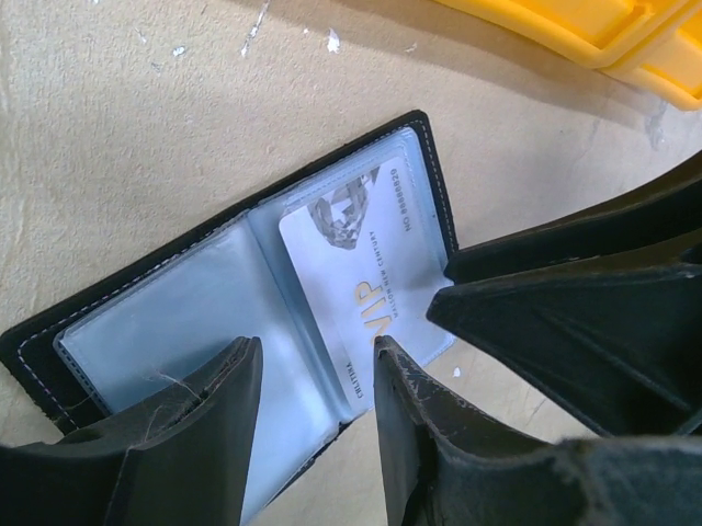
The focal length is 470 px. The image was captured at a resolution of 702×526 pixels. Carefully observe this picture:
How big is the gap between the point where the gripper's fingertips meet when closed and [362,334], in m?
0.03

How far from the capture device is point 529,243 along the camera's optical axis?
0.17 meters

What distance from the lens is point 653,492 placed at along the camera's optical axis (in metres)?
0.03

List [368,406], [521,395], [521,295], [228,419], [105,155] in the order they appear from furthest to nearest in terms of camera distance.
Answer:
[521,395] → [368,406] → [521,295] → [105,155] → [228,419]

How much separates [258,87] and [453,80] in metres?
0.09

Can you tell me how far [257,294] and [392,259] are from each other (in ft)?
0.18

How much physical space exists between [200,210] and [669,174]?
15.6cm

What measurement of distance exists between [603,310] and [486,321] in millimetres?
35

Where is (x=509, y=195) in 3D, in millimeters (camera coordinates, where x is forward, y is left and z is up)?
(236, -79, 34)

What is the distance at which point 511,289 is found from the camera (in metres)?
0.15

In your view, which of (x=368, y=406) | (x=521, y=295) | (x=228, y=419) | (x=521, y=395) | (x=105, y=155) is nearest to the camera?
(x=228, y=419)

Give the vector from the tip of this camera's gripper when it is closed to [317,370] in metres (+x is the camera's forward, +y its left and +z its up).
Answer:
(0.023, 0.001, -0.013)

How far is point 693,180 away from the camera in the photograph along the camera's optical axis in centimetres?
14.8

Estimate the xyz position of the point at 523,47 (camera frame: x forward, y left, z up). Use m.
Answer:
(0.221, -0.080, 0.100)

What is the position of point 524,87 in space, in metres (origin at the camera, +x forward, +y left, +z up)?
(0.228, -0.083, 0.084)

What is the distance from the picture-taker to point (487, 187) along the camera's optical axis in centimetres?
22.5

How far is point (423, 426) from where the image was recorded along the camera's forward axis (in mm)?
77

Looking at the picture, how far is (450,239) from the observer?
20.3cm

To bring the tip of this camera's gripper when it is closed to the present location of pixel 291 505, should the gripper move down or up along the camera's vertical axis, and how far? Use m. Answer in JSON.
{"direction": "down", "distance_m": 0.072}

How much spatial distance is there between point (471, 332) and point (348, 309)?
44 mm

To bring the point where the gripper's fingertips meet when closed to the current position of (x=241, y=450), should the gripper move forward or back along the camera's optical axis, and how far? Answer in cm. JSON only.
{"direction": "back", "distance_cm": 3.4}

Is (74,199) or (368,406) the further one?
(368,406)

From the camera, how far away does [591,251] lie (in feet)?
0.55

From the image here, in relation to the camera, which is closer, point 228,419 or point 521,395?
point 228,419

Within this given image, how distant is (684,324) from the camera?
0.13 m

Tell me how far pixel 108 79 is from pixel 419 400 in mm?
110

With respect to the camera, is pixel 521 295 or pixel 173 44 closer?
pixel 173 44
